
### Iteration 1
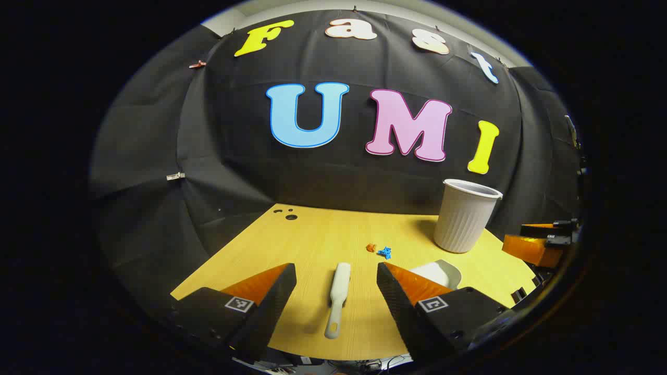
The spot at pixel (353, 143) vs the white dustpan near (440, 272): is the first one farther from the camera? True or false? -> True
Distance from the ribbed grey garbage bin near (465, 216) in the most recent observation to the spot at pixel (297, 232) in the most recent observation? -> 22.3 in
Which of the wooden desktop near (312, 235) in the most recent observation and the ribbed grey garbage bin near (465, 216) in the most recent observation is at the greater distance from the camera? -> The wooden desktop

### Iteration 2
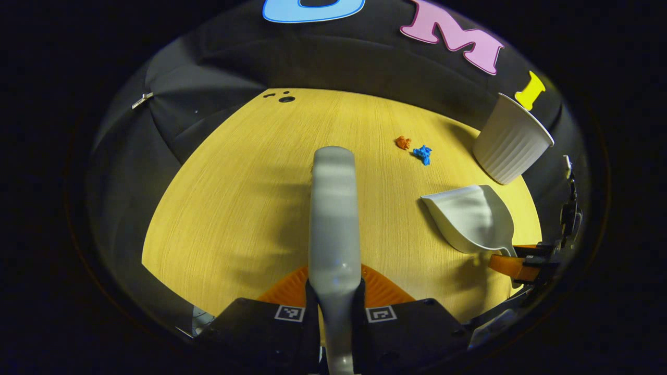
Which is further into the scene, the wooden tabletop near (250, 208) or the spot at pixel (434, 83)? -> The spot at pixel (434, 83)
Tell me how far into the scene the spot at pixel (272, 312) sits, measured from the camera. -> 2.4 in
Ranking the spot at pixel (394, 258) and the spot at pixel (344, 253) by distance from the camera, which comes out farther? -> The spot at pixel (394, 258)
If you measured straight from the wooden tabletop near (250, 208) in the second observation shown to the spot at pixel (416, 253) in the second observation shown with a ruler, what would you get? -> 10.1 in
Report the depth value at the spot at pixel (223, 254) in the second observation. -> 7.2 in
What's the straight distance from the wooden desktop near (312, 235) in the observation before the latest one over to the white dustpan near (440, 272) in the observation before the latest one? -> 17.1 in
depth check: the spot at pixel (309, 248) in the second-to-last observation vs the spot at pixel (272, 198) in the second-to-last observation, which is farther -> The spot at pixel (272, 198) in the second-to-last observation
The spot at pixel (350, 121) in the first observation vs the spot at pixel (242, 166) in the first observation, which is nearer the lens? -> The spot at pixel (350, 121) in the first observation
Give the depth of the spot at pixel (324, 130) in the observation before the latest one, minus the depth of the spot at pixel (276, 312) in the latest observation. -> 20.8 in
